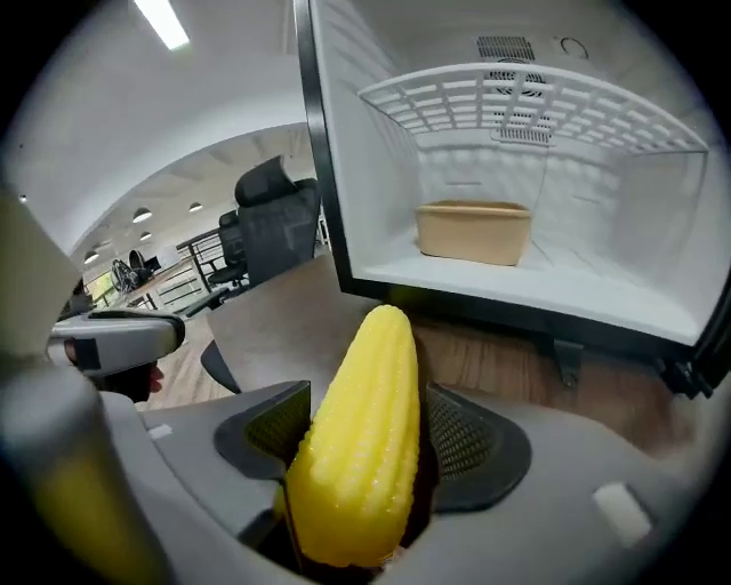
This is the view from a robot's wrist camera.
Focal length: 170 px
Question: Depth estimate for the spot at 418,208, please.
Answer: 14.5 cm

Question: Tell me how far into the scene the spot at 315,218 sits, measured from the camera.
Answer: 64.1 cm

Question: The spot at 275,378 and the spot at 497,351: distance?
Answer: 19.0 cm

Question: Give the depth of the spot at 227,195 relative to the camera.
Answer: 260.3 cm

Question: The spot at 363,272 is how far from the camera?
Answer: 16.5 cm

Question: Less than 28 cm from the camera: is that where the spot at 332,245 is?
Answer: yep

